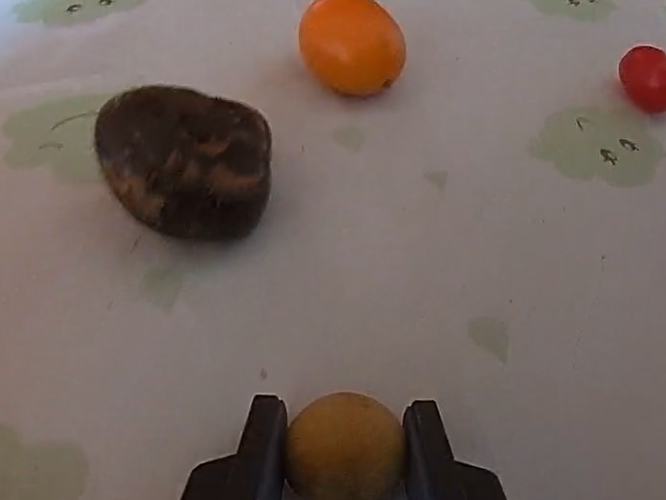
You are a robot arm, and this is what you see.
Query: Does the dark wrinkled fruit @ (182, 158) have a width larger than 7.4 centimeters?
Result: Nope.
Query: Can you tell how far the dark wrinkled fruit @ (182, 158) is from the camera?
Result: ~13.6 centimeters.
